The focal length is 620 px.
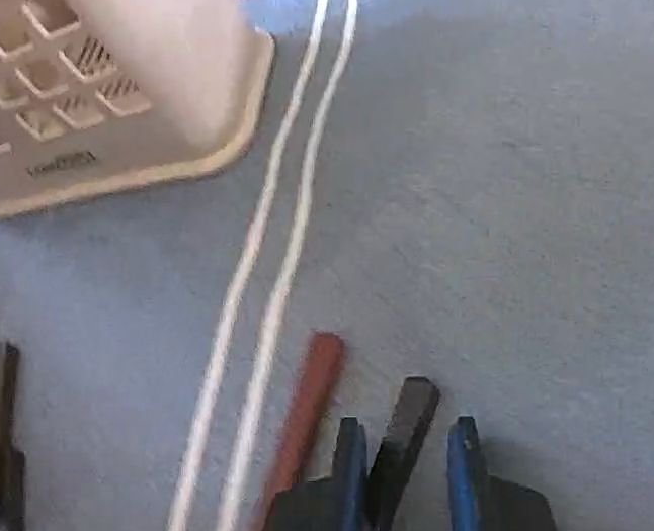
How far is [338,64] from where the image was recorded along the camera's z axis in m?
0.187

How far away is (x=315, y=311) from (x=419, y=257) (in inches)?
1.13

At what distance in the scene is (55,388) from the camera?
0.568 feet

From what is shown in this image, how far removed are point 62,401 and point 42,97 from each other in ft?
0.287

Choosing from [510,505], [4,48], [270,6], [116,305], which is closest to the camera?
[510,505]

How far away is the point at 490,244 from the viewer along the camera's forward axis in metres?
0.142

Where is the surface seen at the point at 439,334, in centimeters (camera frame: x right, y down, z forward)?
(2.5, 1.5, 13.8)

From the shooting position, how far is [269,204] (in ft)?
0.570

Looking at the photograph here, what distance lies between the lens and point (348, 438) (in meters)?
0.116

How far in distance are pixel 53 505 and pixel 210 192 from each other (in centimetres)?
10.3

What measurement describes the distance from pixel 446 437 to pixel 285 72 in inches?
5.04

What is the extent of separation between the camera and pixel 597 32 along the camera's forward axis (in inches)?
5.80

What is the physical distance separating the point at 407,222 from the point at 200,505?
0.086 metres

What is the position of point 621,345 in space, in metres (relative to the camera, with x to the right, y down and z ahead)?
(0.062, 0.017, 0.121)

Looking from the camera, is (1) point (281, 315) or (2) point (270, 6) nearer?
(1) point (281, 315)

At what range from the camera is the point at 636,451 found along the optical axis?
110 millimetres

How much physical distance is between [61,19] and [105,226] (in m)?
0.074

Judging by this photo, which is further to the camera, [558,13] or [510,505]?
[558,13]

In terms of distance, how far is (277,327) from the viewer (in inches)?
6.09

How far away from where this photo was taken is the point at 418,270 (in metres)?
0.146

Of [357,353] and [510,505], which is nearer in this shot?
[510,505]

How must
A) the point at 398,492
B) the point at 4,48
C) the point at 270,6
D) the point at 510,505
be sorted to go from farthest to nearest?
the point at 270,6
the point at 4,48
the point at 398,492
the point at 510,505

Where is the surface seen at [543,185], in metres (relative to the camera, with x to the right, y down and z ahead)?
(0.051, -0.019, 0.142)
